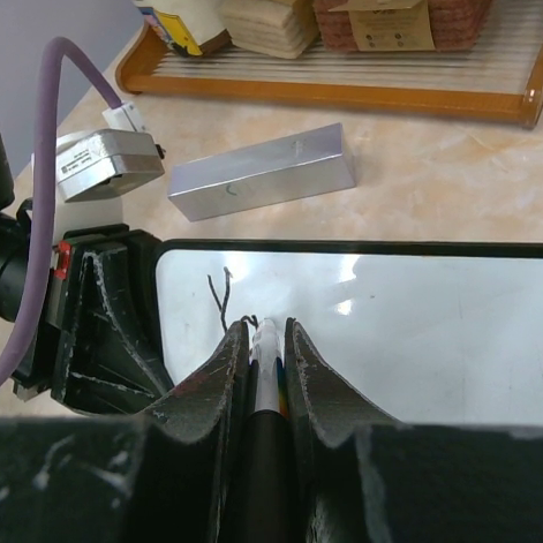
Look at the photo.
The vector from the silver metal block located at (309, 163) to the whiteboard located at (447, 340) has a length of 22.7 cm.
The breadth of the silver metal block located at (309, 163) is about 5.2 cm.
When the whiteboard and the silver metal block located at (309, 163) are compared by distance to the camera, the closer is the whiteboard.
The maximum extent of the silver metal block located at (309, 163) is roughly 16.9 cm.
